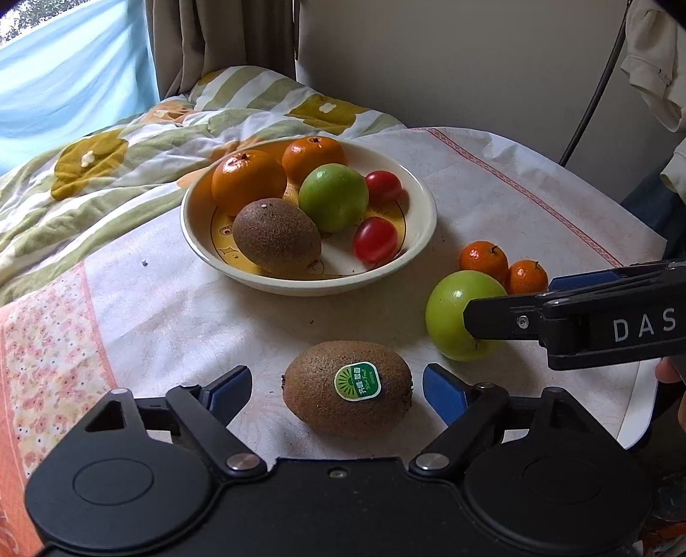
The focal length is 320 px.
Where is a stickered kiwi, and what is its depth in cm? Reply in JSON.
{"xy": [347, 388], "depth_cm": 14.2}
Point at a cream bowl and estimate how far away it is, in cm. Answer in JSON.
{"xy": [422, 240], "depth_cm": 20.8}
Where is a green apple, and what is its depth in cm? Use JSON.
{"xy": [450, 309], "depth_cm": 16.9}
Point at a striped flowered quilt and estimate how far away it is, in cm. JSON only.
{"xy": [107, 172], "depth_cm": 58.0}
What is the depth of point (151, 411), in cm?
8.5
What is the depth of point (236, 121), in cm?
70.9
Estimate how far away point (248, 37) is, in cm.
94.5
